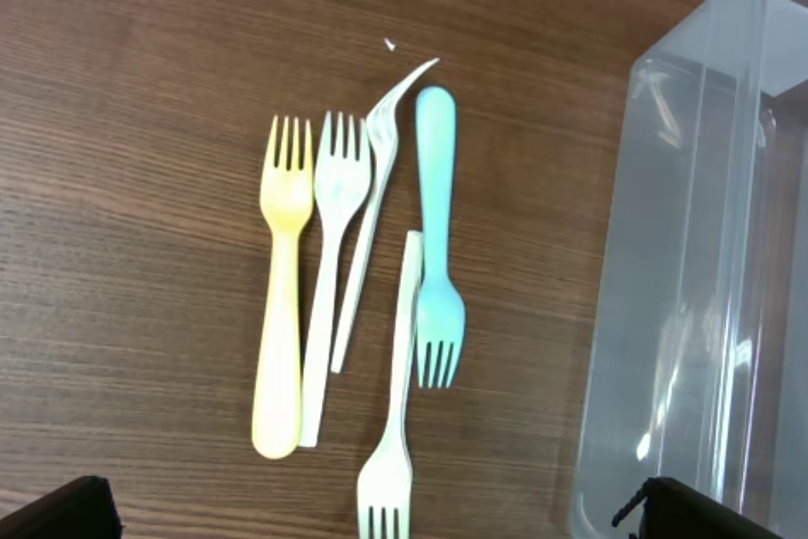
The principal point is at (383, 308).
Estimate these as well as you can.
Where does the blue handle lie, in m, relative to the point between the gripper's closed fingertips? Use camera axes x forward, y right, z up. 0.196, 0.030, 0.134
